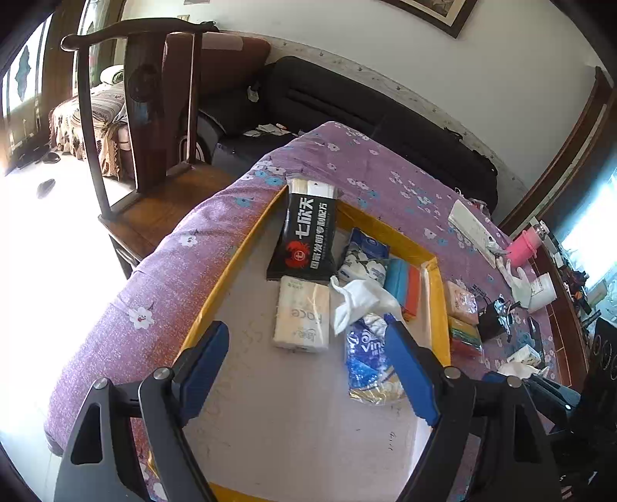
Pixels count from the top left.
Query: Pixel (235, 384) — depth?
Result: 16.0 centimetres
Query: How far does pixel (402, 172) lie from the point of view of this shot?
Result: 58.4 centimetres
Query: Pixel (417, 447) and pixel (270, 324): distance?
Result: 20.0 centimetres
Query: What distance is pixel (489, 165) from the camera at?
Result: 126.9 centimetres
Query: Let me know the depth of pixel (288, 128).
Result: 134.7 centimetres
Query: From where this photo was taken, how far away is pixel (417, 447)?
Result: 16.5 centimetres
